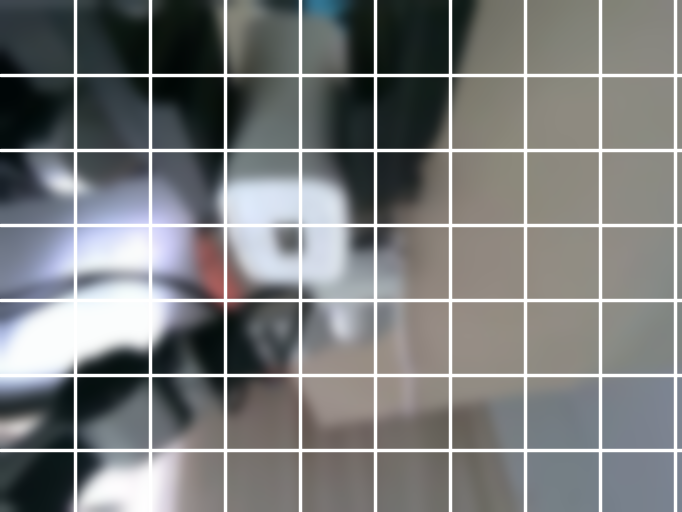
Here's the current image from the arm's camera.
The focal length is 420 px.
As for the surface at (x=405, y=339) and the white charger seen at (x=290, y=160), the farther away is the surface at (x=405, y=339).
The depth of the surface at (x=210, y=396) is 30.0 cm.
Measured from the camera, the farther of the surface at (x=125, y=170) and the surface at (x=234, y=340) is the surface at (x=125, y=170).
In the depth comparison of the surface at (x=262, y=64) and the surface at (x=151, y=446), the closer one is the surface at (x=262, y=64).
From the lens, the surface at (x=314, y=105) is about 7.6 cm away.
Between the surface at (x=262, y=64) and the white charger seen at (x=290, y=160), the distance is 2.6 cm.
